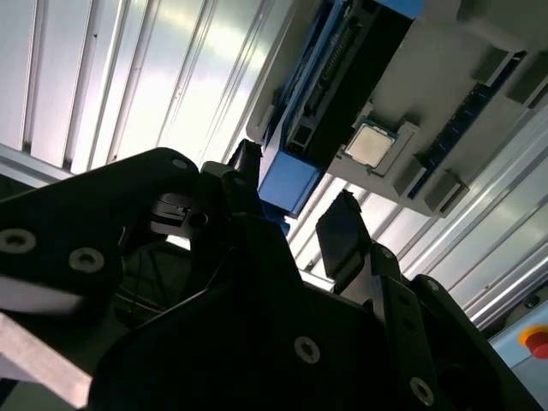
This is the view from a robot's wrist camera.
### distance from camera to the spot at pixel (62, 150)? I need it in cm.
33.3 centimeters.

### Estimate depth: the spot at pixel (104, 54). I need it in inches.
11.2 inches.

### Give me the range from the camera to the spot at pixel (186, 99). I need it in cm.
30.0 centimeters.

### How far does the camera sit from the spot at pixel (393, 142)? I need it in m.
0.292 meters.

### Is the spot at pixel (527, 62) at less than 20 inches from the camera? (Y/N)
Y.

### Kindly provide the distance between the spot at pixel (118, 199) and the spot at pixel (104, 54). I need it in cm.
26.1 centimeters.

